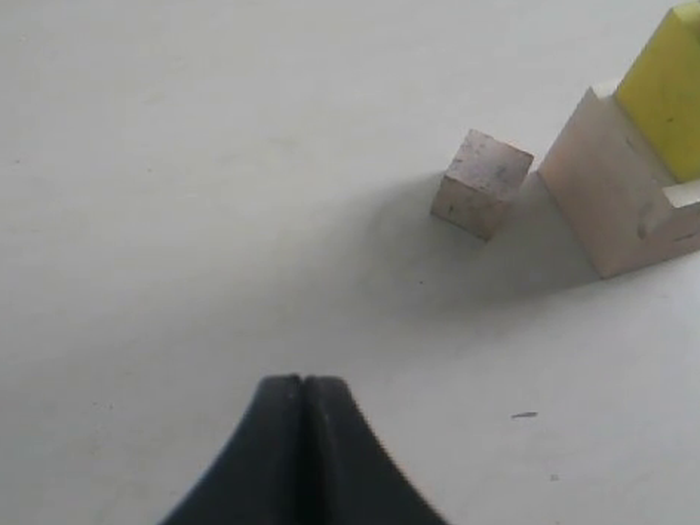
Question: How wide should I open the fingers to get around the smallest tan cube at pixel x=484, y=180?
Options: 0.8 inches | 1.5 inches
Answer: 1.5 inches

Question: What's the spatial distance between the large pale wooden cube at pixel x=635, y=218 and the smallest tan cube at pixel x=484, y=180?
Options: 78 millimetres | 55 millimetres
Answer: 78 millimetres

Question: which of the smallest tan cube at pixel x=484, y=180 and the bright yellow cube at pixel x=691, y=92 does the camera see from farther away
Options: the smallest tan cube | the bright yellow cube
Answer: the smallest tan cube

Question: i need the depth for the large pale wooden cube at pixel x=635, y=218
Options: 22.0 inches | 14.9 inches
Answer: 14.9 inches

